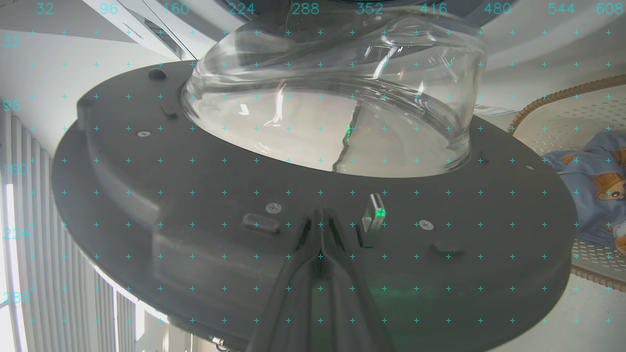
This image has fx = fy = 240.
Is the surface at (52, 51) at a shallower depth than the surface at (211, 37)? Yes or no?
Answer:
no
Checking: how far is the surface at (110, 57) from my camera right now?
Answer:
114.9cm
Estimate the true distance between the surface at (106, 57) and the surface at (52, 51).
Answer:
27.3cm
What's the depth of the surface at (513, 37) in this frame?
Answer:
29.2cm
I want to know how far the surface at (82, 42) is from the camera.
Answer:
110.2cm
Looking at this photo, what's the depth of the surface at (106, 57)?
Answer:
114.6cm
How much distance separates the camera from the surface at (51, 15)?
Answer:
110.3cm
